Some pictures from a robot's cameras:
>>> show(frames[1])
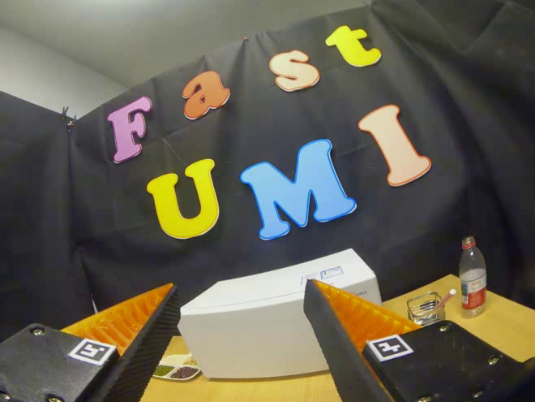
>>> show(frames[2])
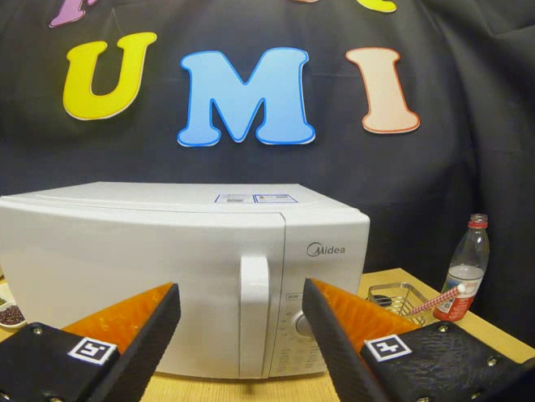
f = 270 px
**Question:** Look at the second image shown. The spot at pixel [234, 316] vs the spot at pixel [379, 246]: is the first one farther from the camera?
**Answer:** Nope.

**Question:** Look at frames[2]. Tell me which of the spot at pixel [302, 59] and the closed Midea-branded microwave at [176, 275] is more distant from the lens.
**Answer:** The spot at pixel [302, 59].

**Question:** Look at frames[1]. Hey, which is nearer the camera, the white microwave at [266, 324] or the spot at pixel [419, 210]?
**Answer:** The white microwave at [266, 324].

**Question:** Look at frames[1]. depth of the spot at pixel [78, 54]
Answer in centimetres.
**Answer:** 187.4 centimetres.

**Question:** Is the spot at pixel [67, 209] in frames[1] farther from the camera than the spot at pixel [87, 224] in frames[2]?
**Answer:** Yep.

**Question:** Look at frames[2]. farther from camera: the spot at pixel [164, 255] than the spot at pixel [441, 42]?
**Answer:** Nope.

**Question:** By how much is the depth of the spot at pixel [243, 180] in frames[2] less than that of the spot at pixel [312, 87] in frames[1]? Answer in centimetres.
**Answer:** 35.1 centimetres.

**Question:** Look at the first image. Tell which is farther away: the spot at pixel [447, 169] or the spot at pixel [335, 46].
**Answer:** The spot at pixel [335, 46].

